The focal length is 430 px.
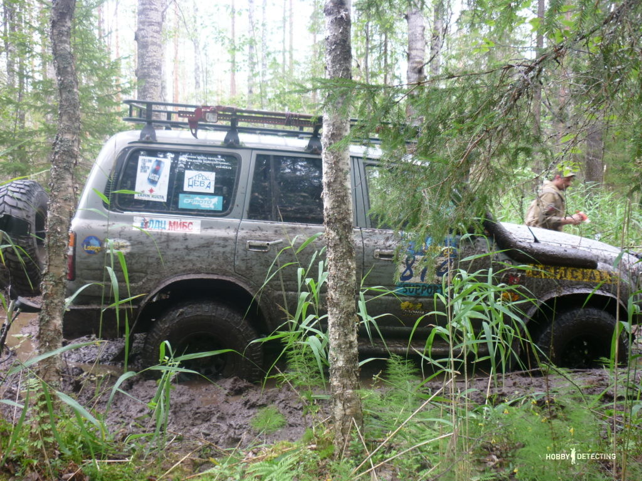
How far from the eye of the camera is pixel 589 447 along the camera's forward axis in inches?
74.2

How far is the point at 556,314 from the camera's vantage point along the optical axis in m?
3.45

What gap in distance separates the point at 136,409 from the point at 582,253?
3549mm

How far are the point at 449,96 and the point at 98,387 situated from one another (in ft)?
7.89

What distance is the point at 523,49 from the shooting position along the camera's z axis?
2.07m

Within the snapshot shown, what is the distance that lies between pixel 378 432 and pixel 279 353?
1876 mm

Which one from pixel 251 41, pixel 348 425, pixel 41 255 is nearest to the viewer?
pixel 348 425

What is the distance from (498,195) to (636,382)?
1499mm

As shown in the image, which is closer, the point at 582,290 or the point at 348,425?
the point at 348,425

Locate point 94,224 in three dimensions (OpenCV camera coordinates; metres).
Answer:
(-1.66, -0.12, 3.12)

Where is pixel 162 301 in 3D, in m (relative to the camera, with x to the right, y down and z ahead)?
(-1.22, 0.47, 3.28)

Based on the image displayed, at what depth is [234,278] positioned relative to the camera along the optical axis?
10.6ft

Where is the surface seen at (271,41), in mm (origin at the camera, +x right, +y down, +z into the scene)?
(-2518, -10217, 21781)

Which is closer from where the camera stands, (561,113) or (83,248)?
(561,113)

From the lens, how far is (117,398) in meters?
2.97

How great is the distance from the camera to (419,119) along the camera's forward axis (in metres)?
2.70

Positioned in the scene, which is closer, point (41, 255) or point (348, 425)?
point (348, 425)

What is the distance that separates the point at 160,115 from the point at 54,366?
27.1 ft

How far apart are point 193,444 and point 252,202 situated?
5.82 ft

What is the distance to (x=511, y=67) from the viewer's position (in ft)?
6.64

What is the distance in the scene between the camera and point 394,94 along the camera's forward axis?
2.12 metres

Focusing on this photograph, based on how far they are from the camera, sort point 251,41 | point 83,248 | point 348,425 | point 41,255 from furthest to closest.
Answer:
point 251,41
point 41,255
point 83,248
point 348,425

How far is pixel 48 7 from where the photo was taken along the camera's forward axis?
754 centimetres
